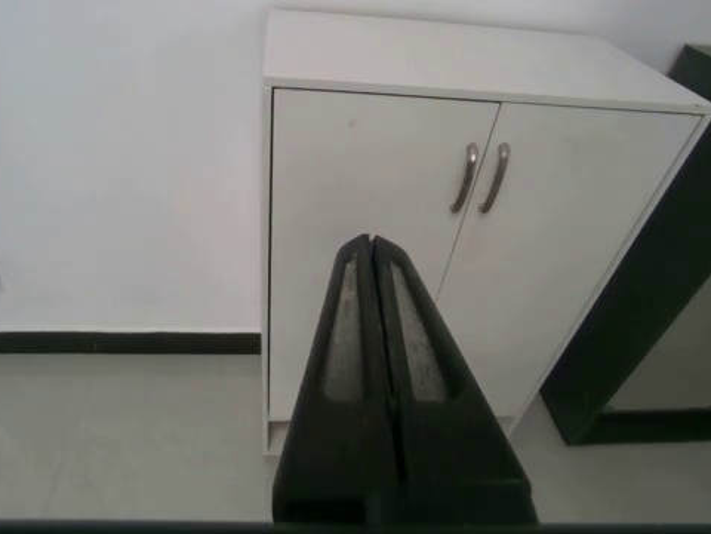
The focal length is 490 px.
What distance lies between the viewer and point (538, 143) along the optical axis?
55.9 cm

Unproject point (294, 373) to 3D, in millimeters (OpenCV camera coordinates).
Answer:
(-99, 167, 764)

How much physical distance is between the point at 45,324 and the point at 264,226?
2.420ft

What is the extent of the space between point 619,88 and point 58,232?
910 millimetres

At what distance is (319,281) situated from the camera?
0.637 m

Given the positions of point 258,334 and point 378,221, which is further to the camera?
point 258,334

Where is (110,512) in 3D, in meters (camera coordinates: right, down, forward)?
(-0.424, 0.424, 0.810)

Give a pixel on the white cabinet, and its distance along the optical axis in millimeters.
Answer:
(482,89), 505 millimeters

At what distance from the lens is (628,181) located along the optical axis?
615 mm

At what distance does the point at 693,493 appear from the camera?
1.050 m

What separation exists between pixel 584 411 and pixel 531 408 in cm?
13.9

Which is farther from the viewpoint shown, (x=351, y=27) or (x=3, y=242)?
(x=3, y=242)

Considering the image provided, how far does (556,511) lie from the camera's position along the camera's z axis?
979mm

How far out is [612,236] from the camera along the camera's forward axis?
672 millimetres

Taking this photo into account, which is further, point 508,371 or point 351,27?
point 508,371

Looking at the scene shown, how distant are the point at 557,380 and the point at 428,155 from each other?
765mm

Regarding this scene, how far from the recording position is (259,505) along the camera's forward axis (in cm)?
88.9

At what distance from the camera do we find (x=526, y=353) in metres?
0.827
